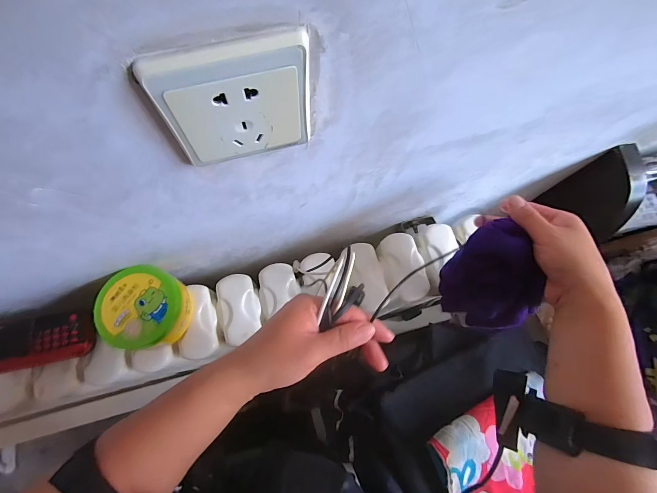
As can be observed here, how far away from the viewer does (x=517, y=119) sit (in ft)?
1.019

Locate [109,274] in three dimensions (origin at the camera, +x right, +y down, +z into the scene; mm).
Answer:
(-258, 34, 373)

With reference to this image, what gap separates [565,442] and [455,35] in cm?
32.5

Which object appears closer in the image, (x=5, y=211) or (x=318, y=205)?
(x=5, y=211)

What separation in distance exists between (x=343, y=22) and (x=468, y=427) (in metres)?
0.505

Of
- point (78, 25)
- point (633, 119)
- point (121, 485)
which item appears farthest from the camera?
point (633, 119)

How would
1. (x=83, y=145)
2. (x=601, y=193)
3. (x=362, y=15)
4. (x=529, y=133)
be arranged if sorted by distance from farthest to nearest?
(x=601, y=193)
(x=529, y=133)
(x=83, y=145)
(x=362, y=15)

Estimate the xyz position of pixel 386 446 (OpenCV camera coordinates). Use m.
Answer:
(0.083, 0.292, 0.472)

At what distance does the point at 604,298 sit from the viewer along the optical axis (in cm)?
29.4

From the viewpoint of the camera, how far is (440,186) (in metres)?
0.424

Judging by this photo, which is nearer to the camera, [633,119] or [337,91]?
[337,91]

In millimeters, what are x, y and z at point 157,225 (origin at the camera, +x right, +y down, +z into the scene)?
(-162, -19, 303)

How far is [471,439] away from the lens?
0.454 m

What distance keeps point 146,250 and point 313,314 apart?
201mm

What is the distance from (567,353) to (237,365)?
291 mm

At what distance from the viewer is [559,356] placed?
1.005 feet

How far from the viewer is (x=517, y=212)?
1.141 feet

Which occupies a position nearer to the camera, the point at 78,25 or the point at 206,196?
the point at 78,25

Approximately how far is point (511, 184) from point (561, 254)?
19.4 cm

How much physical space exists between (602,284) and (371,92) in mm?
264

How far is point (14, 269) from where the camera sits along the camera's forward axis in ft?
0.967

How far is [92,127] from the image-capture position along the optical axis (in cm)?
17.6

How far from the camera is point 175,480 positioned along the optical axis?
0.250 m
